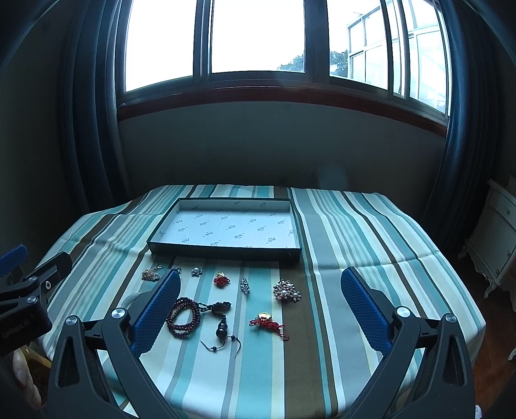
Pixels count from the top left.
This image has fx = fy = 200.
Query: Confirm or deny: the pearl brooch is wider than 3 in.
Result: No.
